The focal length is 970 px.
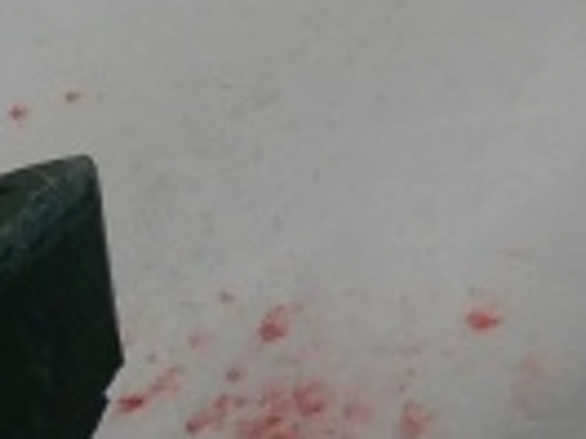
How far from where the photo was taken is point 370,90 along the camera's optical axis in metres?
0.170

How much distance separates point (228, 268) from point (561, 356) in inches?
2.25

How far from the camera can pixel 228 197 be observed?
0.551ft

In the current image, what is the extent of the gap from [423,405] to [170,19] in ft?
0.347

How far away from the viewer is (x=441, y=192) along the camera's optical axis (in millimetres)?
151

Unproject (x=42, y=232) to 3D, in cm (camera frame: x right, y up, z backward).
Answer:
(-2.3, -0.1, -9.3)

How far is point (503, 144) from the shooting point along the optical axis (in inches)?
6.01

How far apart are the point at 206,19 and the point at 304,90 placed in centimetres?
3.3

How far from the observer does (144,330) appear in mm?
158

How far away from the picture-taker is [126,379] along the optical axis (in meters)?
0.154

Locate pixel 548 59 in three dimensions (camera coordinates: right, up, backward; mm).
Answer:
(43, 27, -159)

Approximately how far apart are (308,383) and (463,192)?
0.038 metres

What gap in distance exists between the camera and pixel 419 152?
158 millimetres

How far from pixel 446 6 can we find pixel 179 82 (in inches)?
2.07

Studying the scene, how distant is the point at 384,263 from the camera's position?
14.8 centimetres

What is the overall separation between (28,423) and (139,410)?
63 mm

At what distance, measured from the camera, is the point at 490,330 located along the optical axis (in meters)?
0.134

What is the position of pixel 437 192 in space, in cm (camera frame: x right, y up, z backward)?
(2.3, 0.4, -15.2)
